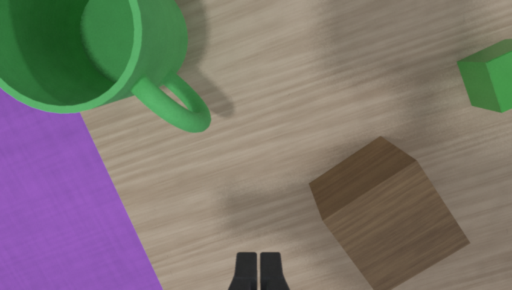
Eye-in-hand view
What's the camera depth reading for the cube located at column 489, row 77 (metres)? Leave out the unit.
0.197
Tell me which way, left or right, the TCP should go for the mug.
left
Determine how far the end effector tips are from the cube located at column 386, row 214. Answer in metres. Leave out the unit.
0.087
